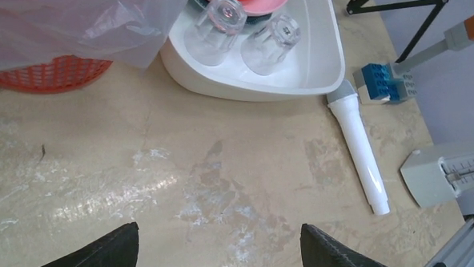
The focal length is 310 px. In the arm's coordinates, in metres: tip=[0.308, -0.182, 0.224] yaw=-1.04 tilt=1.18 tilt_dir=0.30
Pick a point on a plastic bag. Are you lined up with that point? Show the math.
Plastic bag: pixel (28, 23)
Spot straight below the gripper: (128, 250)
Error right in the image: about -0.094 m
Error up in the image: about 0.100 m
Image right, in the arm's axes = (cos(yaw), sin(yaw)) = (cos(-1.04), sin(-1.04)) = (0.506, -0.862)
Image up, in the arm's axes = (-sin(yaw), cos(yaw)) = (0.862, 0.506)
Move = error right * image right + error up * image up = -0.094 * (0.506, -0.862) + 0.100 * (0.862, 0.506) = (0.039, 0.132) m
Goal = tip + move = (0.308, -0.182) + (0.039, 0.132) = (0.347, -0.050) m
Length of the move = sqrt(0.039^2 + 0.132^2) = 0.138 m
Lined up (within 0.02 m)? 0.138 >= 0.02, so no
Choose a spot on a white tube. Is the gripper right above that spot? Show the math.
White tube: pixel (345, 107)
Spot straight below the gripper: (128, 250)
Error right in the image: about 0.312 m
Error up in the image: about 0.232 m
Image right, in the arm's axes = (cos(yaw), sin(yaw)) = (cos(-1.04), sin(-1.04)) = (0.506, -0.862)
Image up, in the arm's axes = (-sin(yaw), cos(yaw)) = (0.862, 0.506)
Move = error right * image right + error up * image up = 0.312 * (0.506, -0.862) + 0.232 * (0.862, 0.506) = (0.358, -0.152) m
Goal = tip + move = (0.308, -0.182) + (0.358, -0.152) = (0.666, -0.334) m
Length of the move = sqrt(0.358^2 + (-0.152)^2) = 0.389 m
Lined up (within 0.02 m)? 0.389 >= 0.02, so no
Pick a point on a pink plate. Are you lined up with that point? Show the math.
Pink plate: pixel (271, 1)
Spot straight below the gripper: (128, 250)
Error right in the image: about 0.165 m
Error up in the image: about 0.367 m
Image right, in the arm's axes = (cos(yaw), sin(yaw)) = (cos(-1.04), sin(-1.04)) = (0.506, -0.862)
Image up, in the arm's axes = (-sin(yaw), cos(yaw)) = (0.862, 0.506)
Move = error right * image right + error up * image up = 0.165 * (0.506, -0.862) + 0.367 * (0.862, 0.506) = (0.400, 0.043) m
Goal = tip + move = (0.308, -0.182) + (0.400, 0.043) = (0.708, -0.139) m
Length of the move = sqrt(0.400^2 + 0.043^2) = 0.402 m
Lined up (within 0.02 m)? 0.402 >= 0.02, so no
